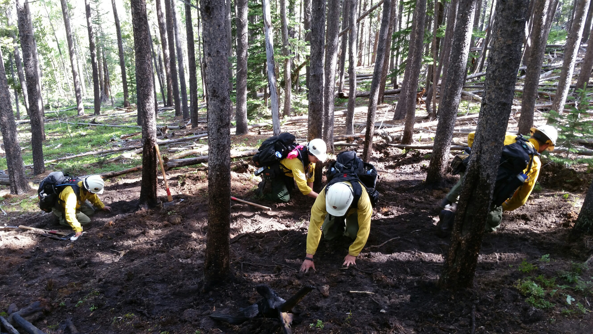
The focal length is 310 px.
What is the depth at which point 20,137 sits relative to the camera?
19984 millimetres

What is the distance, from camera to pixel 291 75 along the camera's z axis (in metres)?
16.4

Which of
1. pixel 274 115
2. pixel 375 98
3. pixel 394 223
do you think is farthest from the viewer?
pixel 274 115

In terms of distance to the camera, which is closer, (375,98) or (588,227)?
(588,227)

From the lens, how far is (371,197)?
4809 mm

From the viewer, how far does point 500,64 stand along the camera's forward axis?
2.66 m

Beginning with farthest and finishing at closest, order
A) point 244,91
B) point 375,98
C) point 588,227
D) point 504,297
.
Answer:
point 244,91
point 375,98
point 588,227
point 504,297

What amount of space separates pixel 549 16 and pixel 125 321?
1545 centimetres

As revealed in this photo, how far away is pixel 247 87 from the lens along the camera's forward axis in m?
15.3

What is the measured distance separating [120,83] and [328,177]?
7752 cm

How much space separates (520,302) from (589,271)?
978 mm

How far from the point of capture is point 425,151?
29.7 ft

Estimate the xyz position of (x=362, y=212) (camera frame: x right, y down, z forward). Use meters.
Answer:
(0.87, 0.61, 4.12)

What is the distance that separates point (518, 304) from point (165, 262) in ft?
15.3

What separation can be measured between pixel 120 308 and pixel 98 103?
26.3m

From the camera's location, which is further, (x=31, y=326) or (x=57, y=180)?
(x=57, y=180)

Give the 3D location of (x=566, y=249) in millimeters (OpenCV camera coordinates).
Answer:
(3567, 1093, 4090)

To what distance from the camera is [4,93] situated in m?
8.11

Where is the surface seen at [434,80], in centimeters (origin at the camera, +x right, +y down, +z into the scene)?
(469, -292, 1051)

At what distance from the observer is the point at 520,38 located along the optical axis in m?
2.56

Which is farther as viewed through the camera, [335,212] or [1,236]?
[1,236]

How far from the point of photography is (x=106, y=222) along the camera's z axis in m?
6.40

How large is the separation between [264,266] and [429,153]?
247 inches
